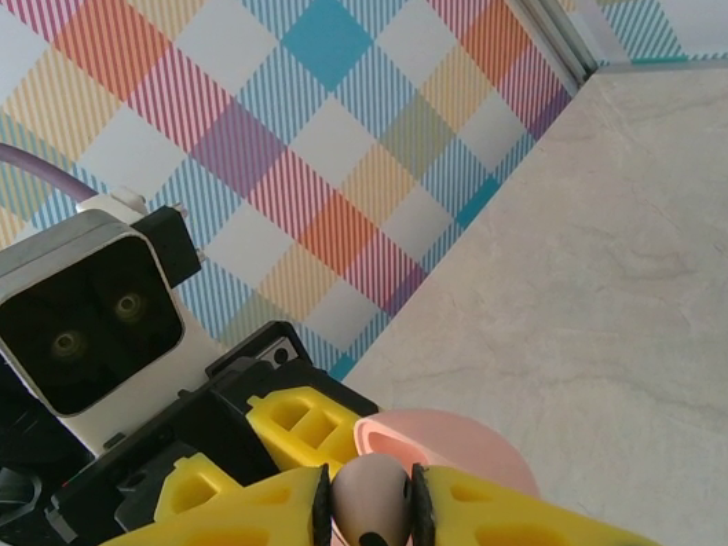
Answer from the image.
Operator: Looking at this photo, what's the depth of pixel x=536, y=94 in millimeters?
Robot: 815 millimeters.
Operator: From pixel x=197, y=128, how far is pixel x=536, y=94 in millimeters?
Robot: 495 millimeters.
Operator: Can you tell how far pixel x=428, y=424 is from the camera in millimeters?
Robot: 112 millimeters.
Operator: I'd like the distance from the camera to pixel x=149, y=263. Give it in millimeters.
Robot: 144 millimeters.
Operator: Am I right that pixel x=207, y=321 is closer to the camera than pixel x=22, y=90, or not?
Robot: No.
